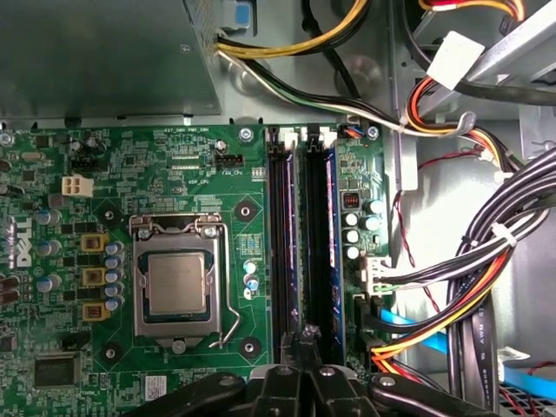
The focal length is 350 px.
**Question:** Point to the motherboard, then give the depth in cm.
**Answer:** x=174, y=174, 19.2 cm

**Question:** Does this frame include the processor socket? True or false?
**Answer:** True

